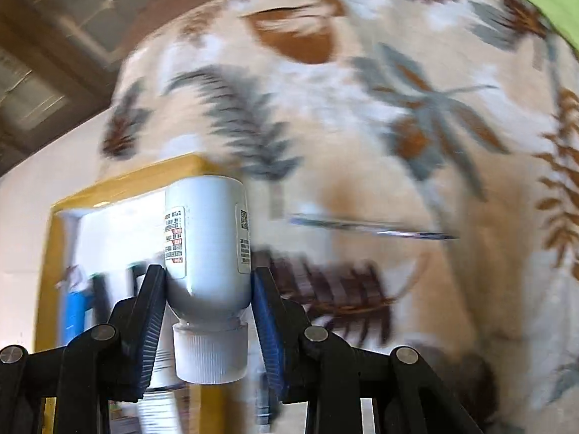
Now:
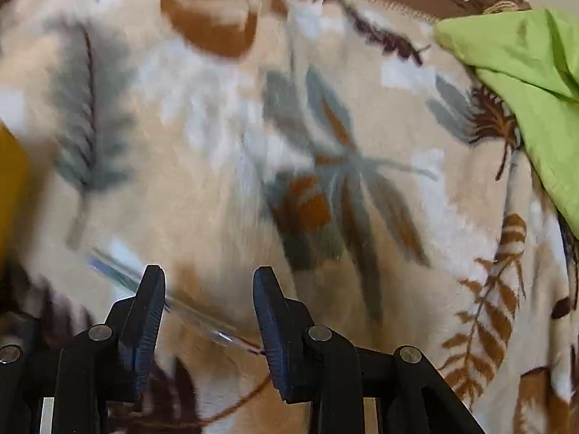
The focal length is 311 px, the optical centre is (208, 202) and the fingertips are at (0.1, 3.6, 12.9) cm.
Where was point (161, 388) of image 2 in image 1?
[359, 284]
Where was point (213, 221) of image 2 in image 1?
[360, 168]
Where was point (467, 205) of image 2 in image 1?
[522, 98]
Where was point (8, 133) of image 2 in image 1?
[205, 162]
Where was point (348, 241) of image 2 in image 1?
[446, 152]
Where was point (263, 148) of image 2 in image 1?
[373, 111]
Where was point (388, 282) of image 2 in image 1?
[483, 172]
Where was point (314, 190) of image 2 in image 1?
[414, 128]
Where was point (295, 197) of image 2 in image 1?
[403, 136]
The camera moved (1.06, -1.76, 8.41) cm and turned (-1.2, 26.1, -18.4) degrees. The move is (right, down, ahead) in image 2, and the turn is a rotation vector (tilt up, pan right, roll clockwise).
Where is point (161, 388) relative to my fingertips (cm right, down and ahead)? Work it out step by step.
In image 1: (359, 284)
Lens distortion: too large to triangulate
Depth by eye: about 11.8 cm
Right of the camera: about -2.0 cm
Down from the camera: about 8.1 cm
From the fingertips = (right, down, depth) - fingertips = (-2.0, 8.1, 11.8) - (0.1, 3.6, 12.9) = (-2.1, 4.5, -1.1) cm
Would closing now pinch that exact spot? no
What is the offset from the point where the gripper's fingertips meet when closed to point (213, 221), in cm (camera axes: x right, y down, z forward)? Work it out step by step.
In image 1: (360, 168)
Lens distortion: significant, but it mostly cancels in the depth
With the camera's turn undone = (360, 168) rotated by (1.2, -26.1, 18.4) degrees = (213, 189)
Shift in y = 189 - 221 = -32 px
Pixels from centre = 189 - 202 = -13 px
Depth = (focal length * move down - pixels from centre * move ahead) / shift = (311 * (-1.76) - (-13) * 8.41) / (-32) = (-547.36 - (-109.33)) / (-32) = -438.03 / (-32) = 13.7 cm
Right of the camera = (x - centre x) * depth / focal length = (213 - 208) * 13.7 / 311 = 0.2 cm
Down from the camera = (y - centre y) * depth / focal length = (221 - 202) * 13.7 / 311 = 0.8 cm
From the fingertips = (right, down, depth) - fingertips = (0.2, 0.8, 13.7) - (0.1, 3.6, 12.9) = (0.1, -2.8, 0.8) cm
Would closing now pinch that exact spot? no
